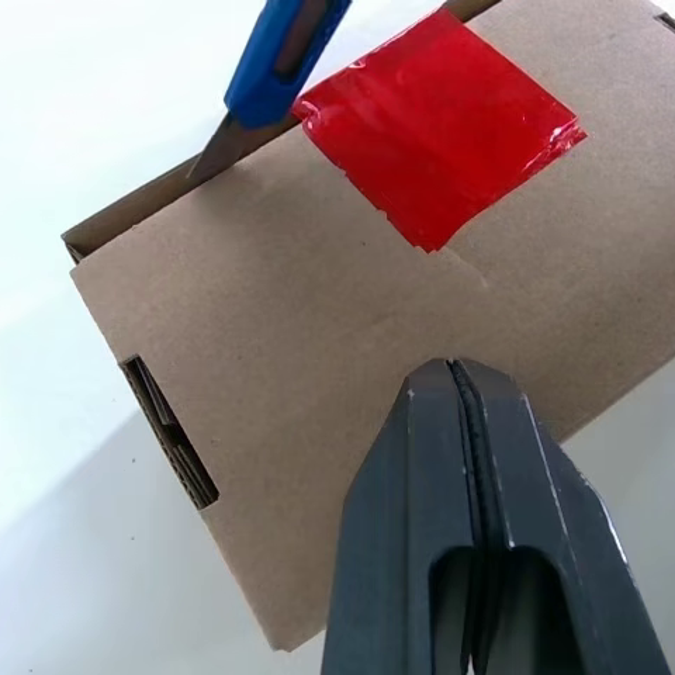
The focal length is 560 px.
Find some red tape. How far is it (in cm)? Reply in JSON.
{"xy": [435, 125], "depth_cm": 13.1}
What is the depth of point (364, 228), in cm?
12.1
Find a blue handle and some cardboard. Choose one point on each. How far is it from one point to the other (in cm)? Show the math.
Blue handle: pixel (260, 97), depth ≈ 11.0 cm
Cardboard: pixel (276, 310), depth ≈ 11.4 cm
Gap across the image ≈ 4.3 cm
Depth gap = 11.4 - 11.0 = 0.4 cm
Total distance = sqrt(gap across the image^2 + depth gap^2) = sqrt(4.3^2 + 0.4^2) = 4.3 cm
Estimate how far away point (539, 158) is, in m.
0.124
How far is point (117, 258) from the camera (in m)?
0.123
